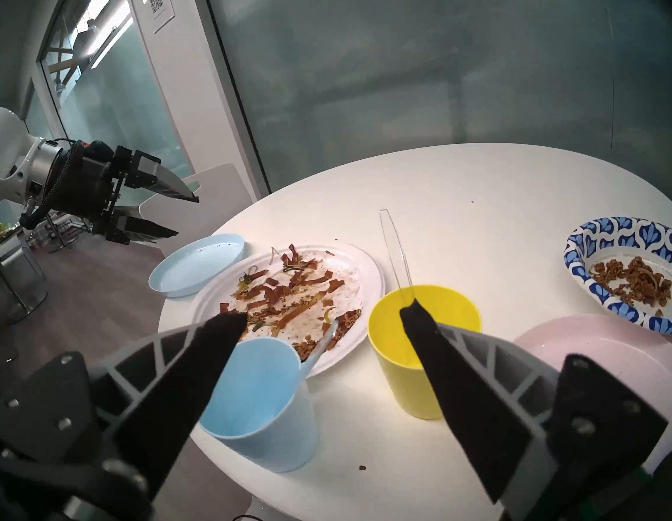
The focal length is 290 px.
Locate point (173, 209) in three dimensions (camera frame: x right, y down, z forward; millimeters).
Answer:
(-599, -185, 990)

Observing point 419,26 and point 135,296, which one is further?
point 135,296

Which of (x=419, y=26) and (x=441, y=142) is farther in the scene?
(x=441, y=142)

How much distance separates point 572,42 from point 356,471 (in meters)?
0.993

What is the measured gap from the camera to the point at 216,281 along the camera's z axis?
41.1cm

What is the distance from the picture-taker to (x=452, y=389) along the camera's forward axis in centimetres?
8.3

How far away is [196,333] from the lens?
9.0 cm

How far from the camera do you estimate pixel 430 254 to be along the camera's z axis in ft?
1.293

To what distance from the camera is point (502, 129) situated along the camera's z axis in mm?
806

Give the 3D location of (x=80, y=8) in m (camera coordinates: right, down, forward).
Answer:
(-1.991, -1.953, 1.423)

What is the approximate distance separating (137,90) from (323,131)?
143.8cm

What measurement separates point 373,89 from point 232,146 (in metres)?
0.714

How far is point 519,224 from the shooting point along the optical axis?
40.0 cm

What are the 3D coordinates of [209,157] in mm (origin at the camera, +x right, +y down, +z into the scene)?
(-664, -539, 1411)

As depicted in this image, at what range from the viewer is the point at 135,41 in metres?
1.322

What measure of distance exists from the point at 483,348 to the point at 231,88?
1411 mm

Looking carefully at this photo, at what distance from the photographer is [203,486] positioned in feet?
2.782

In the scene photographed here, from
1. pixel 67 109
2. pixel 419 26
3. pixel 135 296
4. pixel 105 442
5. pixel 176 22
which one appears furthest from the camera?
pixel 67 109

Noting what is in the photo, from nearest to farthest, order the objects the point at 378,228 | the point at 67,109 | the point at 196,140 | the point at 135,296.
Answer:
the point at 378,228 → the point at 196,140 → the point at 135,296 → the point at 67,109

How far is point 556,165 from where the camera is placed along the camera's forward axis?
0.536 meters

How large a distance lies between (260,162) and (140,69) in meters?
1.073

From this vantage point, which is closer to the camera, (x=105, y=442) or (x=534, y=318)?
(x=105, y=442)

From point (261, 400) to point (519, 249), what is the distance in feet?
1.139
